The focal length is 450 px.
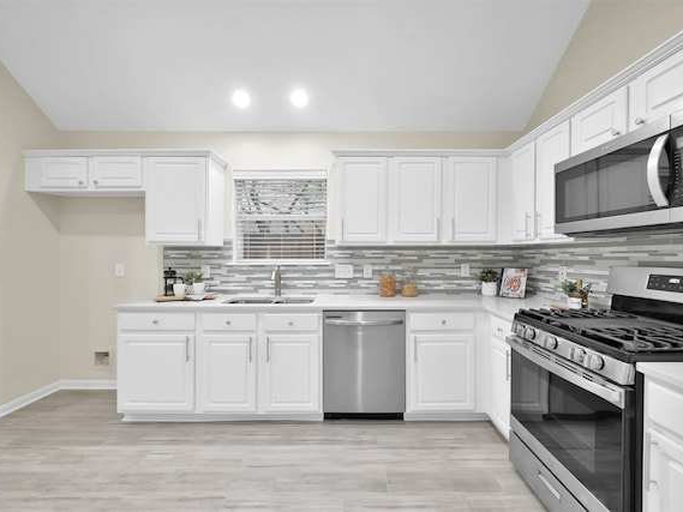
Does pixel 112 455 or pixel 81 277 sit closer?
pixel 112 455

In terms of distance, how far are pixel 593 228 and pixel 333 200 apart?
7.87 feet

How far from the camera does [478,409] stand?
3.44 meters

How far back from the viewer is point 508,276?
13.0 ft

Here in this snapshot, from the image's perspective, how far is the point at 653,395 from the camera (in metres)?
1.54

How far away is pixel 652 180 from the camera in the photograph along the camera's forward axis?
175cm

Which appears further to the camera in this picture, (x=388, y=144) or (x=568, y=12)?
(x=388, y=144)

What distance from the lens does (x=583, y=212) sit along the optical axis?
2374mm

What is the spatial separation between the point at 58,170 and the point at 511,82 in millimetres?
3900

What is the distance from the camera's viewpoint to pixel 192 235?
3.71 m

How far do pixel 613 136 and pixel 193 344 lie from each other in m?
3.07

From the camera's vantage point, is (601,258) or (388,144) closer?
(601,258)

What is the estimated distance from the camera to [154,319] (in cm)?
343

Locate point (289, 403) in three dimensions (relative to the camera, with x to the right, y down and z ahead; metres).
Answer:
(-0.40, 1.14, 3.44)

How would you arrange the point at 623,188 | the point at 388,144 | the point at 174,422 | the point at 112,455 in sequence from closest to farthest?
the point at 623,188 < the point at 112,455 < the point at 174,422 < the point at 388,144

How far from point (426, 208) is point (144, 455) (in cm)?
280

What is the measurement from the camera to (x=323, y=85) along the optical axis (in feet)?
12.4

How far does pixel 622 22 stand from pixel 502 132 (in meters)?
1.42

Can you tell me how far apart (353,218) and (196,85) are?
1742mm

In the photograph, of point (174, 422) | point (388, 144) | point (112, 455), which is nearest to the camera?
point (112, 455)

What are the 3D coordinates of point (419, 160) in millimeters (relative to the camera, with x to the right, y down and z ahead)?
(664, -819, 3819)

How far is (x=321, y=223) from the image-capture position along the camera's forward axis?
14.1 feet

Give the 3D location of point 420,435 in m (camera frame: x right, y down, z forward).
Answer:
(0.57, 1.30, 3.22)
